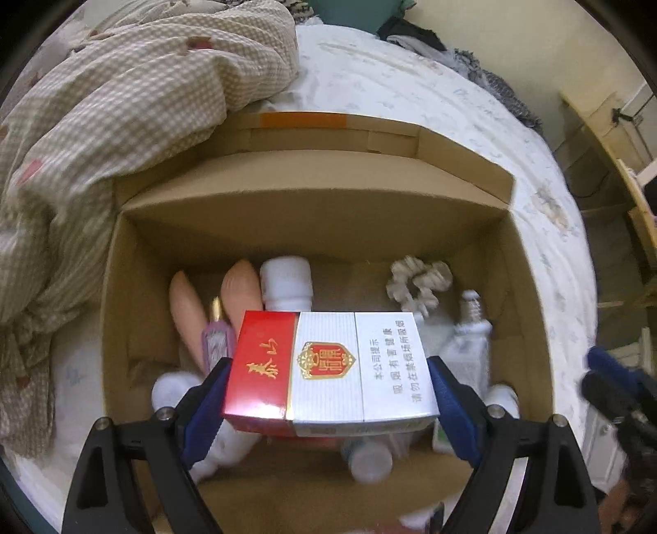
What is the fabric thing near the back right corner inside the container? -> It's a light-coloured scrunchie.
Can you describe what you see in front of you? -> I'm looking down into an open cardboard box resting on a pale patterned sheet, with several bottles, a scrunchie and other small things inside. My gripper's jaws are on either side of a red and white pack with Chinese writing on it. A checked cloth lies to the left, and some wooden furniture is visible to the right.
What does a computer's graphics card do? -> It processes and produces the images that are shown on the screen.
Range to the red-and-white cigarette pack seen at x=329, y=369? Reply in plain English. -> The depth of the red-and-white cigarette pack seen at x=329, y=369 is 9.7 centimetres.
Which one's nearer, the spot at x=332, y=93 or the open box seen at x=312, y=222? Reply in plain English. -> Checking the spot at x=332, y=93 against the open box seen at x=312, y=222, the one with less depth is the open box seen at x=312, y=222.
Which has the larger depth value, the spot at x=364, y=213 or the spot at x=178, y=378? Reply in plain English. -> Measured from the camera, the farther of the spot at x=364, y=213 and the spot at x=178, y=378 is the spot at x=364, y=213.
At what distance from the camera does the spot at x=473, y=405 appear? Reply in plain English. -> The spot at x=473, y=405 has a depth from the camera of 7.1 centimetres.
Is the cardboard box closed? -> No, it's open.
